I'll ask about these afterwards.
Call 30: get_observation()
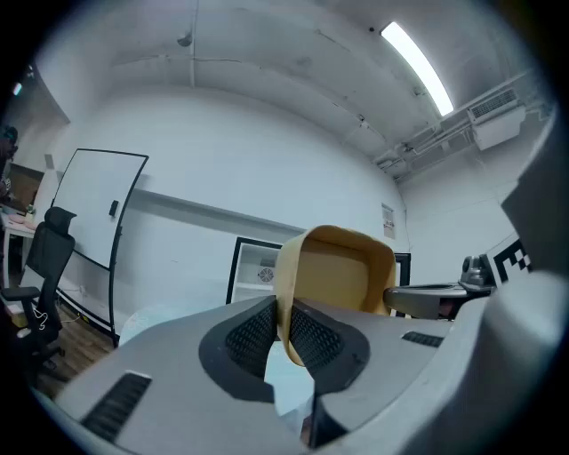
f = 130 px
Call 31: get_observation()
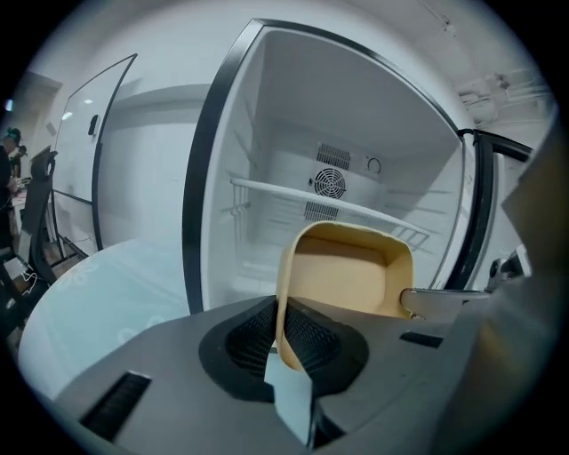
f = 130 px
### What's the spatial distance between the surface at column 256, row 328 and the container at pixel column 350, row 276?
118 mm

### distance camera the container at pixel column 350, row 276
143 mm

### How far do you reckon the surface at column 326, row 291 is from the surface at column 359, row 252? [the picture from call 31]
61 mm

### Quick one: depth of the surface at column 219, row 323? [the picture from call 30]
59 mm

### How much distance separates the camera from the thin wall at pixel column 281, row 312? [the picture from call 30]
98 mm

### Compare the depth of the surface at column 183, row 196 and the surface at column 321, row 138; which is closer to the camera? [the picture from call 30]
the surface at column 183, row 196

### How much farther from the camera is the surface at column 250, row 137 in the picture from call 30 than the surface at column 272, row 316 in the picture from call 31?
960 mm

